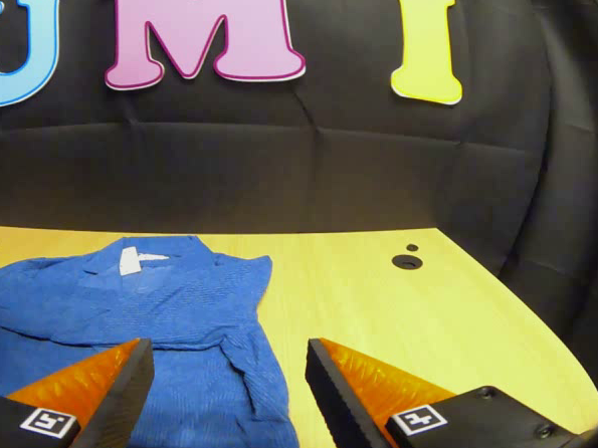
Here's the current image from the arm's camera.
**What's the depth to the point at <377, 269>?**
about 480 millimeters

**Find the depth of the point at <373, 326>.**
about 347 millimeters

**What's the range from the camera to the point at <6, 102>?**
about 388 millimeters

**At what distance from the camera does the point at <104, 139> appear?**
about 482 millimeters

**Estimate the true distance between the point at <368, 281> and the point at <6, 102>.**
about 762 millimeters

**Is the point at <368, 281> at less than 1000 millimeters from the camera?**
yes

